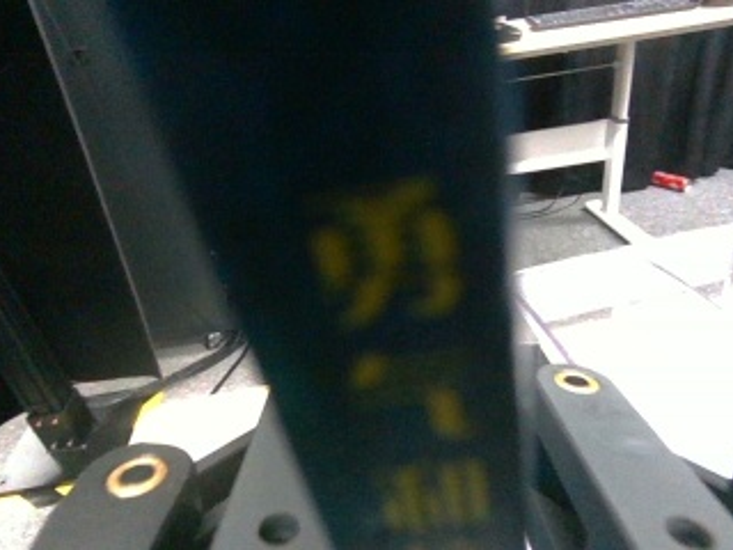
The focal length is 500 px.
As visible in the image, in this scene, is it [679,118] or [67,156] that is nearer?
[67,156]

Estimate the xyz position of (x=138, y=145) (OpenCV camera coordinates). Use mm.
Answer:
(-577, -328, 1255)

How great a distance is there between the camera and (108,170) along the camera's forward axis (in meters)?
1.28

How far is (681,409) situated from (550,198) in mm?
2005

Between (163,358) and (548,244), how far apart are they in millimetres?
1419

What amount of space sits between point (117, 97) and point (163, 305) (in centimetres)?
61.4

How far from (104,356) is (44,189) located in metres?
0.46

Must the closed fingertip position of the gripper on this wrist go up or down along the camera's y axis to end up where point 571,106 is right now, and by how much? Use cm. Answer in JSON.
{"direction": "up", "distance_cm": 62.6}

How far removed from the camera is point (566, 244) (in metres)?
1.85

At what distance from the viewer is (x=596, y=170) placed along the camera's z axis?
84.39 inches

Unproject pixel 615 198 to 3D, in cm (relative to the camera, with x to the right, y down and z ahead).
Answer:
(95.7, -29.6, 190.8)

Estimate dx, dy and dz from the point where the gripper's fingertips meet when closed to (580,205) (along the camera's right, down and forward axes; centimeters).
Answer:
(89.7, -30.4, 198.7)

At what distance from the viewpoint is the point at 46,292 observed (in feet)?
3.93

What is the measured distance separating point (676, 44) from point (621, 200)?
2.039ft

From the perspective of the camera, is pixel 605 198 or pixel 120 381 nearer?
pixel 120 381

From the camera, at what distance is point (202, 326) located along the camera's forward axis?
5.145 feet

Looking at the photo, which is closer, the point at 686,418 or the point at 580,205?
the point at 686,418

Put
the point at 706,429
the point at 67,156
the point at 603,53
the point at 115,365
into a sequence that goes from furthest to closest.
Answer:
the point at 603,53 → the point at 115,365 → the point at 67,156 → the point at 706,429

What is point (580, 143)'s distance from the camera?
1816 millimetres

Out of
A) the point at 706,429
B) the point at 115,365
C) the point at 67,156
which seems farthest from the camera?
the point at 115,365

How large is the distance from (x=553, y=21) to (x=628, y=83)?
0.46 meters

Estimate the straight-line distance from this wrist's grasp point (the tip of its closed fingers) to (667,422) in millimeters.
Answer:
302

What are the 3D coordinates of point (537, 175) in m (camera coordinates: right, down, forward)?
(0.748, -0.437, 2.177)

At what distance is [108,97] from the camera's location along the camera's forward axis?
1189 millimetres

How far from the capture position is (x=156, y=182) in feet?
4.30

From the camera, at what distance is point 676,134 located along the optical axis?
2.14 meters

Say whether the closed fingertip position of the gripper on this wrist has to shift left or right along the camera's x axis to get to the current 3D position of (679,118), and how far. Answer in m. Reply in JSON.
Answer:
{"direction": "right", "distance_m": 1.320}
